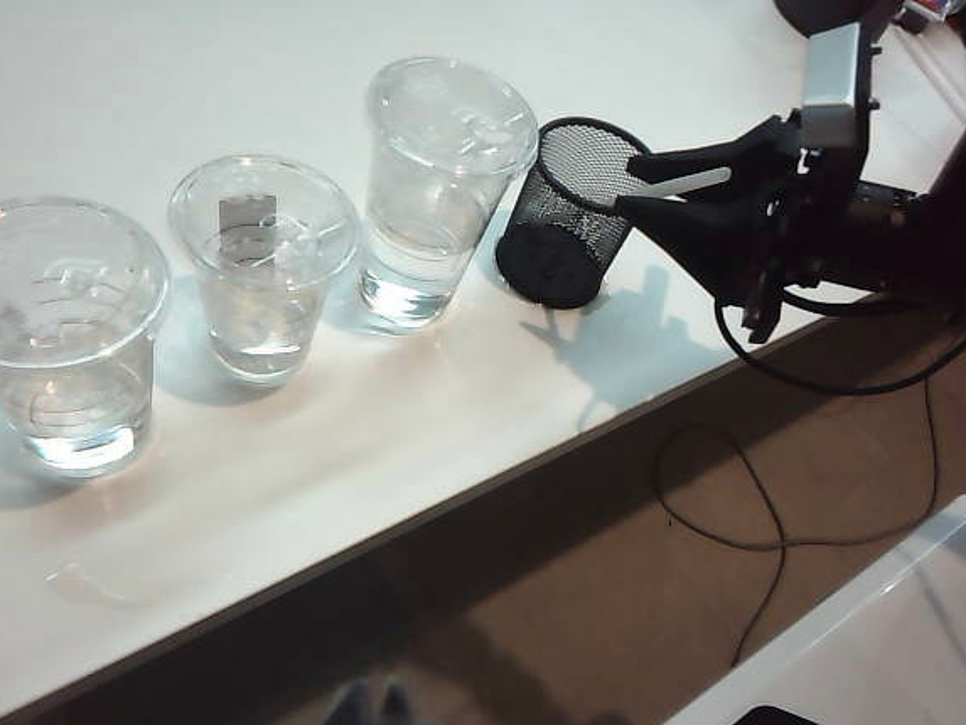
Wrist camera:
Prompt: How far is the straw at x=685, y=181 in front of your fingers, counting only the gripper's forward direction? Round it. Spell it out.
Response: forty centimetres

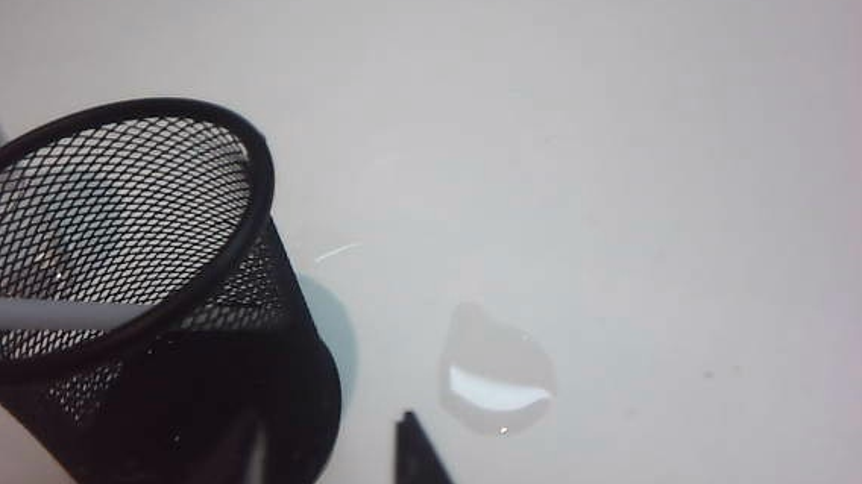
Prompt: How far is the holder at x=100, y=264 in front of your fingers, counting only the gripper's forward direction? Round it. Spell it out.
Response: eleven centimetres

